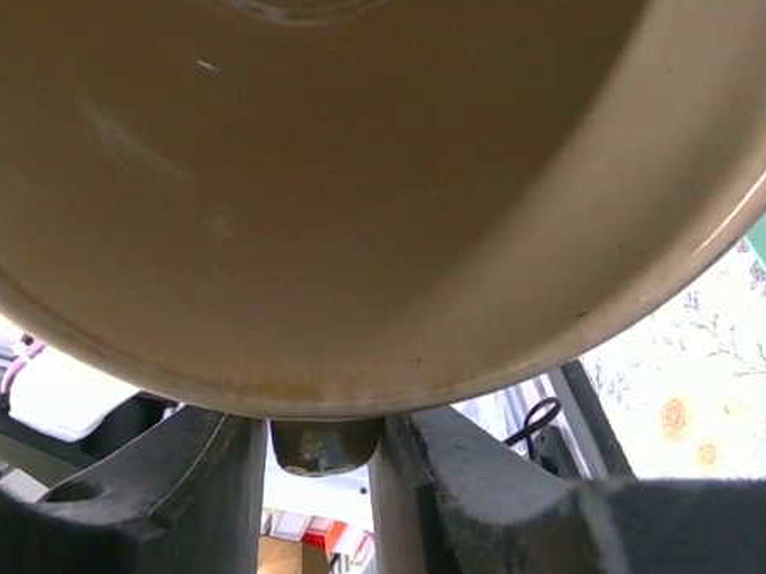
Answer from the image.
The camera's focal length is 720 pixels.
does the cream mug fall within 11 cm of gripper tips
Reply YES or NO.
YES
